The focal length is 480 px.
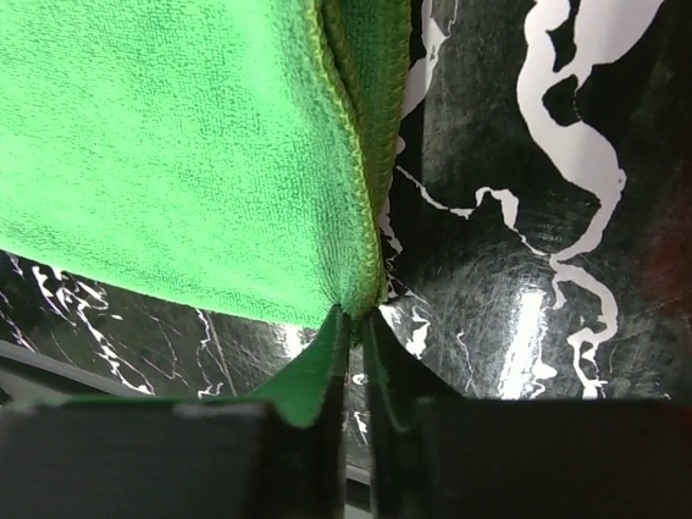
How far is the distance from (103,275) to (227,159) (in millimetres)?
84

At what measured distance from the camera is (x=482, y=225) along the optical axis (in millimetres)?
121

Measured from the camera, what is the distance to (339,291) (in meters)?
0.144

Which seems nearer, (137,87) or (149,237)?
(137,87)

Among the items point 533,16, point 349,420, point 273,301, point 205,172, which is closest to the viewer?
point 533,16

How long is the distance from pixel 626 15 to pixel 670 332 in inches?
3.09

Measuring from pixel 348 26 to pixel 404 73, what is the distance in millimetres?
16

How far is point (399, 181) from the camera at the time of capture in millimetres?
123

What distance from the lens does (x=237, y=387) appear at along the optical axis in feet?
0.743

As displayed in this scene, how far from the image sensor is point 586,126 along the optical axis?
0.097 meters

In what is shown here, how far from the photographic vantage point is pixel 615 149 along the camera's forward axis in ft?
0.318

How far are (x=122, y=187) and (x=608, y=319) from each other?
0.147 meters

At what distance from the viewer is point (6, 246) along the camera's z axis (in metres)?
0.191

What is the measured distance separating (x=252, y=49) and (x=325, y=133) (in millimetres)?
25

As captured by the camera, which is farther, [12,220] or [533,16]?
[12,220]

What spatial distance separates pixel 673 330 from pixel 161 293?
0.162 meters

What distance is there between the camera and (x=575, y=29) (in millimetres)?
87

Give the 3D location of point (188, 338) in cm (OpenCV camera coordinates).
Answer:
(-7.1, 3.6, 21.7)

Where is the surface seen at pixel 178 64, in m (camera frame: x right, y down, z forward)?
(-0.041, -0.048, 0.119)

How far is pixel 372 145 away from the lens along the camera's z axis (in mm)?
116

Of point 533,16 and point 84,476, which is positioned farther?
point 533,16

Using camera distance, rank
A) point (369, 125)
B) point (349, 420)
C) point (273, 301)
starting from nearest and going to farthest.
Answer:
point (369, 125) → point (273, 301) → point (349, 420)

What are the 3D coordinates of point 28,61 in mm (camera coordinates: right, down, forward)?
(-87, -54, 132)
